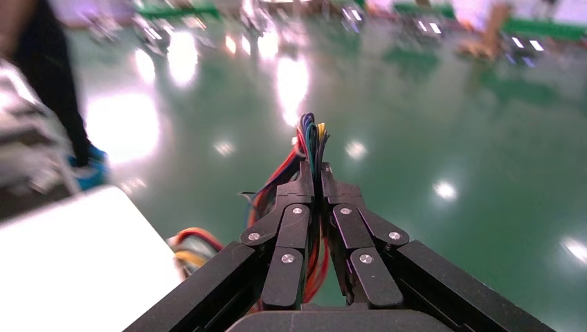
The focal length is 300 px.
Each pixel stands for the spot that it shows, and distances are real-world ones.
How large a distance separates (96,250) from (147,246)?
0.119m

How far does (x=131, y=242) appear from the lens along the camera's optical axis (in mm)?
754

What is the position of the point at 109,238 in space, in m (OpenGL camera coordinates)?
(-0.472, -0.176, -0.759)

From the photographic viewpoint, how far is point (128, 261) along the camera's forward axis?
70.8 cm

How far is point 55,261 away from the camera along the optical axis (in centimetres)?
70.0

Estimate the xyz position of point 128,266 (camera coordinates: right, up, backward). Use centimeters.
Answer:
(-38.9, -22.6, -69.7)

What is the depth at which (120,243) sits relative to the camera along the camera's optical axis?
75.2 cm

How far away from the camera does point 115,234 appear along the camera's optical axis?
2.528 ft

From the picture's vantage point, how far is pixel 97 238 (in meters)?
0.760

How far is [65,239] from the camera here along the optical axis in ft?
2.469

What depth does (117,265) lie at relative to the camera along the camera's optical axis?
2.289 ft

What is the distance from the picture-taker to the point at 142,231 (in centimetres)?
78.7

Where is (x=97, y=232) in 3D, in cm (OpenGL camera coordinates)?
(-51.2, -16.4, -77.3)
